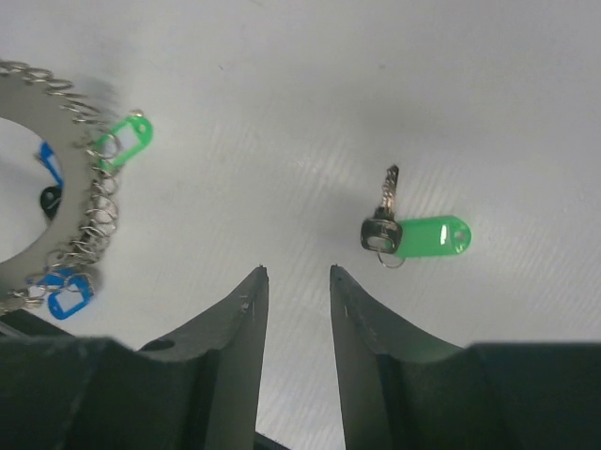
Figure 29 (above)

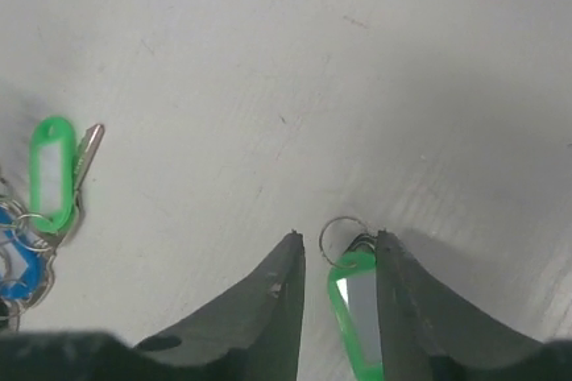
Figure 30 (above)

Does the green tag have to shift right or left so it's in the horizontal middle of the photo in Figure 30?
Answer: right
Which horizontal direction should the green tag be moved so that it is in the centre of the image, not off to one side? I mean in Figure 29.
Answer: left
